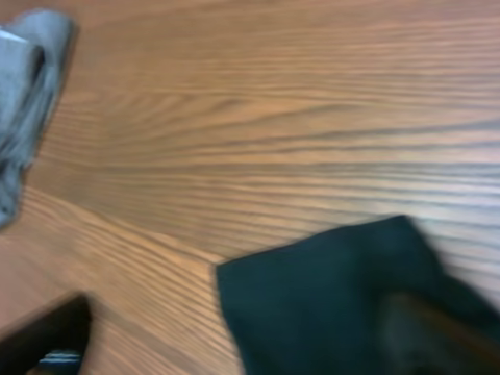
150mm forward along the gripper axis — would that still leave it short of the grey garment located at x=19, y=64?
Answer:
Yes.
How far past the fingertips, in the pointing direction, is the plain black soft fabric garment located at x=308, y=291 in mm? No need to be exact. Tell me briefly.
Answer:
The plain black soft fabric garment located at x=308, y=291: 84mm.
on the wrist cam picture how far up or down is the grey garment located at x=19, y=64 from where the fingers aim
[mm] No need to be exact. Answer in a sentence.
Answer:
Go 39mm up.
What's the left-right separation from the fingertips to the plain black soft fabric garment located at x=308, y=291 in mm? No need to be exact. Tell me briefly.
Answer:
Roughly 40mm to the right.
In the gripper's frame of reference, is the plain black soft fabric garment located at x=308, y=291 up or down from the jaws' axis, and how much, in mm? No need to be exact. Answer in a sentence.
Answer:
In gripper coordinates, the vertical correction needed to align with the plain black soft fabric garment located at x=308, y=291 is 68mm down.
